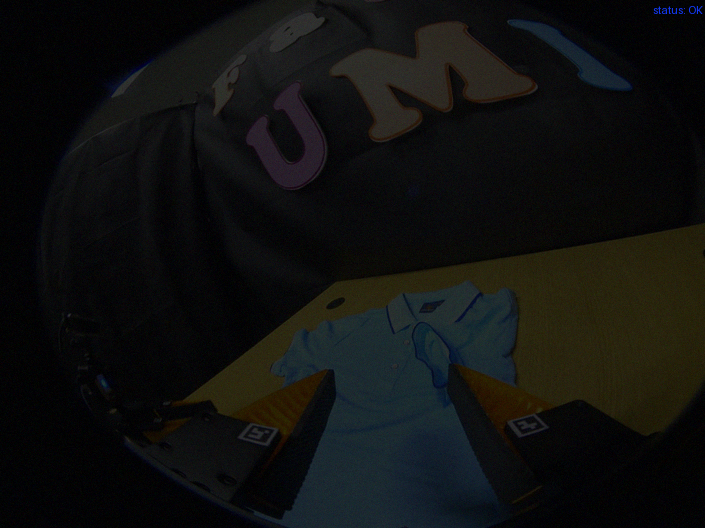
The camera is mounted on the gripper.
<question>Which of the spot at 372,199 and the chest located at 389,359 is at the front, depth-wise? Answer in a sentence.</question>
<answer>Of the chest located at 389,359 and the spot at 372,199, the one nearer the lens is the chest located at 389,359.</answer>
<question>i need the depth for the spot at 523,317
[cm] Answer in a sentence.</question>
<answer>The estimated depth of the spot at 523,317 from the camera is 24.2 cm.</answer>
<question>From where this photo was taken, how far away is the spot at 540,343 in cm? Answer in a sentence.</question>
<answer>The spot at 540,343 appears at a camera distance of 18.9 cm.</answer>
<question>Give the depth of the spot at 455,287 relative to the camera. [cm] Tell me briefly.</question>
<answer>The spot at 455,287 is at a depth of 40.0 cm.</answer>
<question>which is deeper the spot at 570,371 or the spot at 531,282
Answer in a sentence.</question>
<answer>Of the spot at 570,371 and the spot at 531,282, the one sitting further away is the spot at 531,282.</answer>
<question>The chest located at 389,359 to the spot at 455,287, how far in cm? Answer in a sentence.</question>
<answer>In the real scene, the chest located at 389,359 and the spot at 455,287 are separated by 19.8 cm, point to point.</answer>
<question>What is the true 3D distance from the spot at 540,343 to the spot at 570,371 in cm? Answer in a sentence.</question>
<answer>The distance separating the spot at 540,343 and the spot at 570,371 is roughly 6.2 cm.</answer>
